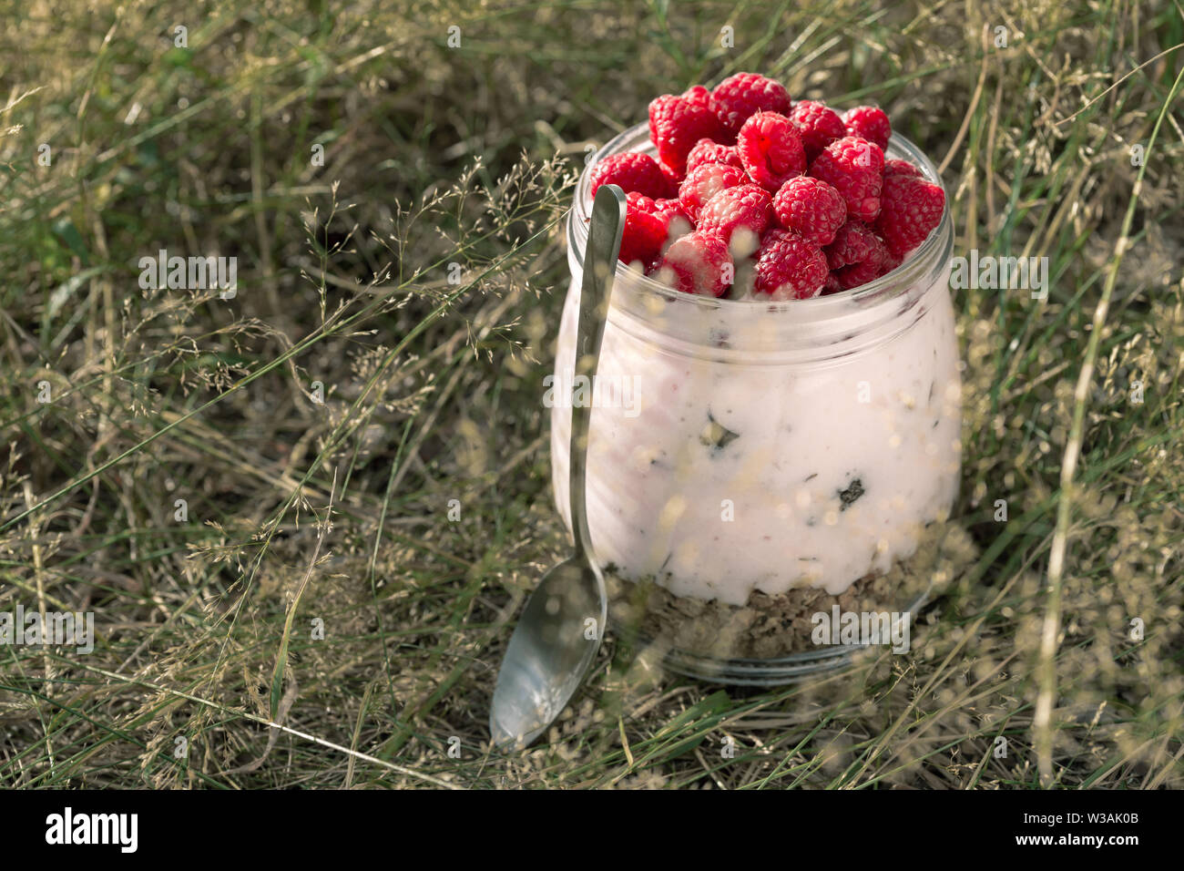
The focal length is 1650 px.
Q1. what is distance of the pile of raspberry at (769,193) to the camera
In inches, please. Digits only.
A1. 16

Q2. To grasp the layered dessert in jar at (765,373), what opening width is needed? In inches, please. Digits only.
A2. 4

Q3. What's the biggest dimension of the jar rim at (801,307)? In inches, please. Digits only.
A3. 4

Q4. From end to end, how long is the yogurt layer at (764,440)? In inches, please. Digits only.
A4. 4

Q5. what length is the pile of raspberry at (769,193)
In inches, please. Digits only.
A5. 3

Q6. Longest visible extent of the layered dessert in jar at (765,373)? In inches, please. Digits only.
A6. 6

